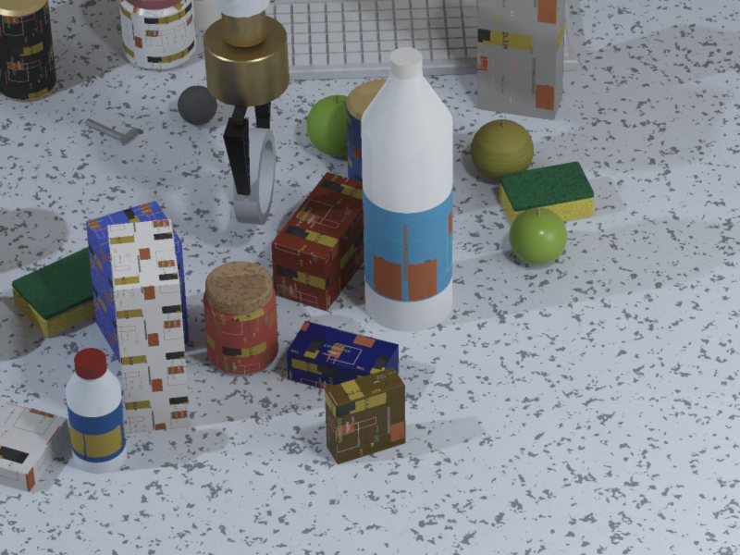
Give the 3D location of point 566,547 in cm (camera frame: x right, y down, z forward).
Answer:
(18.2, 25.0, 288.8)

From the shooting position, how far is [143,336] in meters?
2.932

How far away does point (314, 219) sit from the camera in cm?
313.9

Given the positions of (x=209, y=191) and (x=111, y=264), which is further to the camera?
(x=209, y=191)

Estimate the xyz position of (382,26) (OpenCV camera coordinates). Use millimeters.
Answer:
(14, -280, 3471)

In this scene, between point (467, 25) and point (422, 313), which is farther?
point (467, 25)

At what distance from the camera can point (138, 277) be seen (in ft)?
9.518

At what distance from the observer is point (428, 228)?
303.2 cm

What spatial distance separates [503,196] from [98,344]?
45.8cm

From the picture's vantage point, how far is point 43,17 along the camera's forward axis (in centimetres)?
334.7

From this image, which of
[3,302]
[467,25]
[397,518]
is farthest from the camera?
[467,25]

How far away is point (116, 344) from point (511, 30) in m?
0.564

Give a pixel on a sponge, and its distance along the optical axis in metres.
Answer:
[57, 294], 3.120 metres

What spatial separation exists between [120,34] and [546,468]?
0.829m

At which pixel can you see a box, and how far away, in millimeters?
(365, 415), 2948 millimeters

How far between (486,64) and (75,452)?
0.678 metres

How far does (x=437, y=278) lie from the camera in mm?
3083

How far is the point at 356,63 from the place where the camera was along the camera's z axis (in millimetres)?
3425

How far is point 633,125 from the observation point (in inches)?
132.22
